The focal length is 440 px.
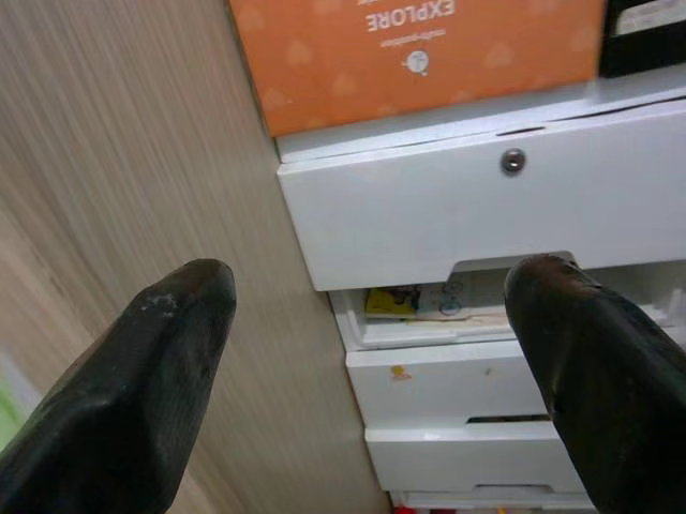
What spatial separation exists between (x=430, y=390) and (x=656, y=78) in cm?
39.6

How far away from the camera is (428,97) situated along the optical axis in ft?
1.09

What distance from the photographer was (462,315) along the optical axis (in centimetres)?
52.0

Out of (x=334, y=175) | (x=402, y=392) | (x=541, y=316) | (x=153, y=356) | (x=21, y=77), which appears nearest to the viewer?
(x=153, y=356)

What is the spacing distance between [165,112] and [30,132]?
0.09 meters

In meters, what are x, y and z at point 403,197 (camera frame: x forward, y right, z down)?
(0.370, 0.049, -0.052)

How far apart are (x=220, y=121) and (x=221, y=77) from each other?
3.6cm

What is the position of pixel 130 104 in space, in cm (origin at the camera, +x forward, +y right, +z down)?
(21.5, -10.7, -7.7)

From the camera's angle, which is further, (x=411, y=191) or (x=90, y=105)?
(x=411, y=191)

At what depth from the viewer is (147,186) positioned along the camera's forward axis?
0.22m

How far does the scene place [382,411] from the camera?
58.9cm

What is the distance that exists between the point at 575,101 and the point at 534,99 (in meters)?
0.03

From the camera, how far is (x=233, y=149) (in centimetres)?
32.2

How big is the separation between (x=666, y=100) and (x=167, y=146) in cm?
33.8

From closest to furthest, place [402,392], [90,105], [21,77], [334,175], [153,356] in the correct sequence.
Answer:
1. [153,356]
2. [21,77]
3. [90,105]
4. [334,175]
5. [402,392]

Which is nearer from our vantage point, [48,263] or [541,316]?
[541,316]

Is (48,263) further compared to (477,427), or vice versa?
(477,427)

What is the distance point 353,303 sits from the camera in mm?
512

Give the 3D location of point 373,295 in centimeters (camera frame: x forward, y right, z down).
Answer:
(56.8, 3.6, 4.7)

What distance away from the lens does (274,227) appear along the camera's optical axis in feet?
1.26

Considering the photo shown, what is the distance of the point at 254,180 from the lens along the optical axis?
353 mm

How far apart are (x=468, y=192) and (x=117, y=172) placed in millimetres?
263

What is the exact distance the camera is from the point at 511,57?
1.016 ft
